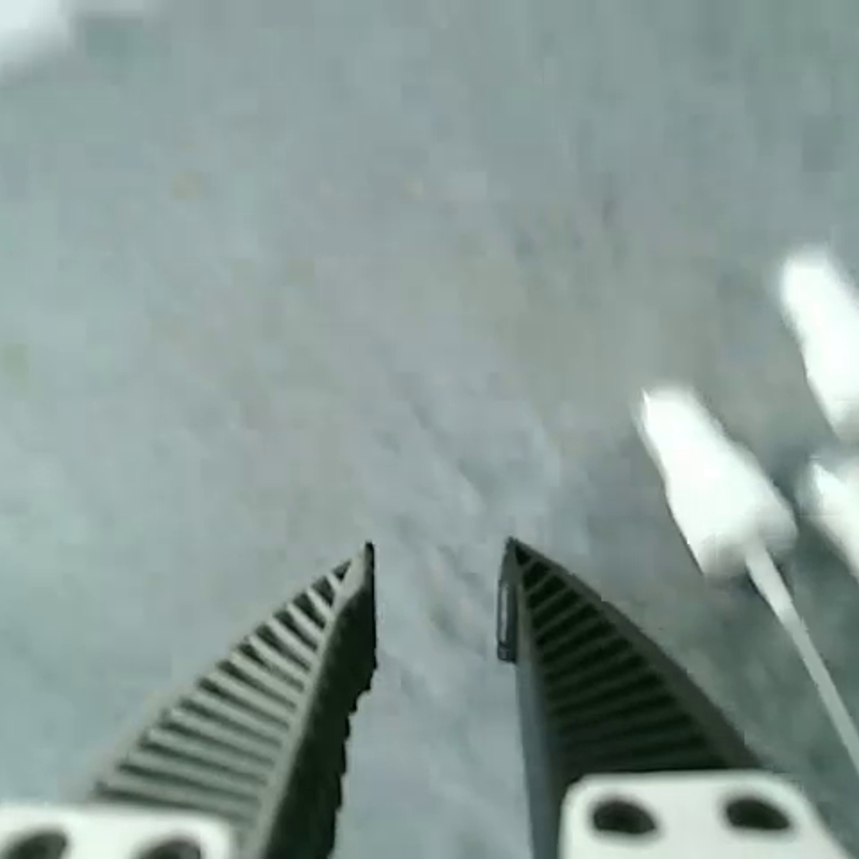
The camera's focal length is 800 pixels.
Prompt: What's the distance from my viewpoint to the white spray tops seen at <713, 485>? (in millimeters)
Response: Around 178 mm

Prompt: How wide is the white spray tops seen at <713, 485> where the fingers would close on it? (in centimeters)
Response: Around 2 cm

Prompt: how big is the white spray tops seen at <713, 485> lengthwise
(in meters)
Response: Around 0.04 m

